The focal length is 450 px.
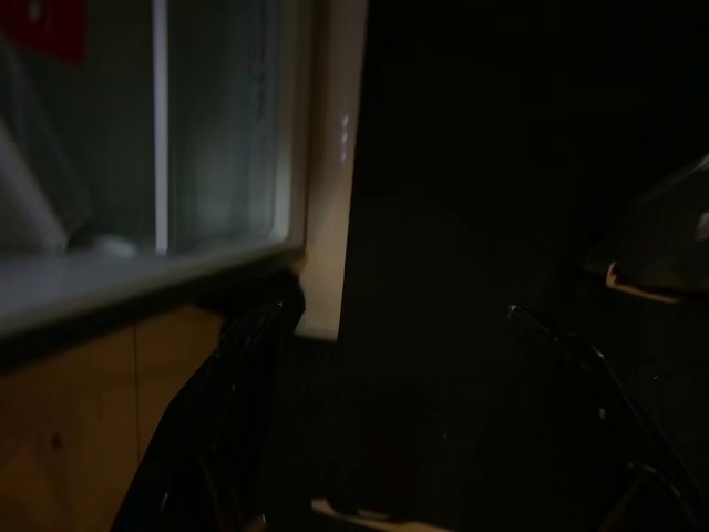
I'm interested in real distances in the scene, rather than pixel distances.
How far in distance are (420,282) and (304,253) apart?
0.587 feet

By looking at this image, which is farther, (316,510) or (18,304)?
(316,510)

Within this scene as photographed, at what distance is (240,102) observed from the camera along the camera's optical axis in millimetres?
512

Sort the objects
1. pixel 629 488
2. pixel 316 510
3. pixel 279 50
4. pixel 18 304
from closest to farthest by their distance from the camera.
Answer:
pixel 629 488, pixel 18 304, pixel 279 50, pixel 316 510

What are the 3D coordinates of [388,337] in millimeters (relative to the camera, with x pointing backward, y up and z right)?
(-675, -106, 45)

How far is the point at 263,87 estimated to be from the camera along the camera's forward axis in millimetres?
534

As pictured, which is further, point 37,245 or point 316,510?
point 316,510

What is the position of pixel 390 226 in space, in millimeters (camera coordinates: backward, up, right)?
(-644, 56, 46)

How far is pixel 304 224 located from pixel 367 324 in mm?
175

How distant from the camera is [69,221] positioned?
0.403m

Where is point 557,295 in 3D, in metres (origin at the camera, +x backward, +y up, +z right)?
(-0.596, -0.038, 0.263)

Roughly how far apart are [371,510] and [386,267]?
0.411 m

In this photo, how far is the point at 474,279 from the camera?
0.623m

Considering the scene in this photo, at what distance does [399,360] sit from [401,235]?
0.617 feet

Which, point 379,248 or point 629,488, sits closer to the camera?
point 629,488

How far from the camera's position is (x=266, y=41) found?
521 millimetres

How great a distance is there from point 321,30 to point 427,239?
1.039 feet

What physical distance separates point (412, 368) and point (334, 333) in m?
0.131

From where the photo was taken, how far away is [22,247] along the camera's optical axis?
37.5 centimetres

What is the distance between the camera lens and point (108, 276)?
1.172 feet

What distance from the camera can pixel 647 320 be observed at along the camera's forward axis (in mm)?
569

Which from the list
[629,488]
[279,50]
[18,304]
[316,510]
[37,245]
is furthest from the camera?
[316,510]

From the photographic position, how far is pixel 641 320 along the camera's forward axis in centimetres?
57.1
